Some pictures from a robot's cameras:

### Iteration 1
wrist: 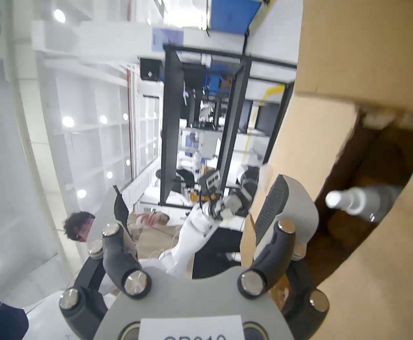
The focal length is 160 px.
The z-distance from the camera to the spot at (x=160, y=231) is 36.1 in.
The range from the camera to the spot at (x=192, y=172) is 70.4 in.

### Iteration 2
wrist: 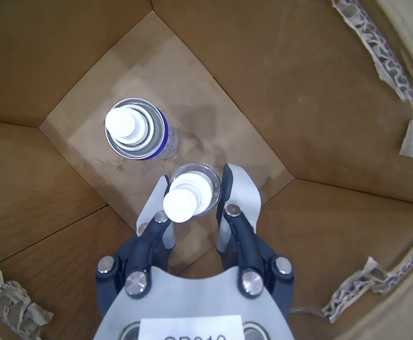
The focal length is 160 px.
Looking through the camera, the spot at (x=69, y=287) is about 4.5 in away.
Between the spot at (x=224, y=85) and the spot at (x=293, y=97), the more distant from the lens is the spot at (x=224, y=85).
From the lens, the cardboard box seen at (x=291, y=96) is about 4.3 in away.
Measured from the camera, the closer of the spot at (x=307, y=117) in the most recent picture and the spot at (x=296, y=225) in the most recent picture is the spot at (x=307, y=117) in the most recent picture.
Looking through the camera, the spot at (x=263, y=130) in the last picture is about 7.4 in away.
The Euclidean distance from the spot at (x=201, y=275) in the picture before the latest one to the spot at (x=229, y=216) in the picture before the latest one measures 24.6 in.
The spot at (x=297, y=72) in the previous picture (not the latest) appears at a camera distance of 6.8 in.
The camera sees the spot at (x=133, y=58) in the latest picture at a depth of 7.5 in.
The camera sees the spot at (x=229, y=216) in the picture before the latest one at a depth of 16.1 in.
